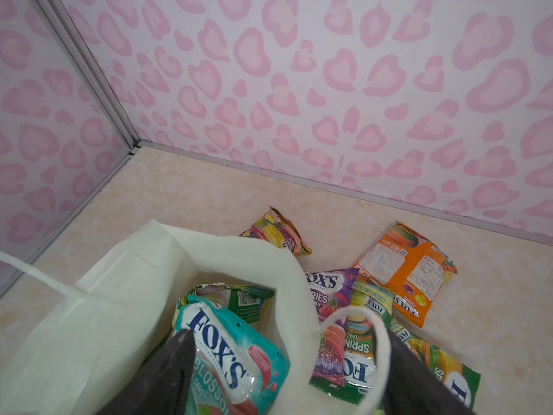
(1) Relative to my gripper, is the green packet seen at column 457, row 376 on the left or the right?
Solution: Pretty sure it's right.
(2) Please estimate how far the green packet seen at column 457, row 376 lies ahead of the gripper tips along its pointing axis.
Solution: 133 mm along the approach axis.
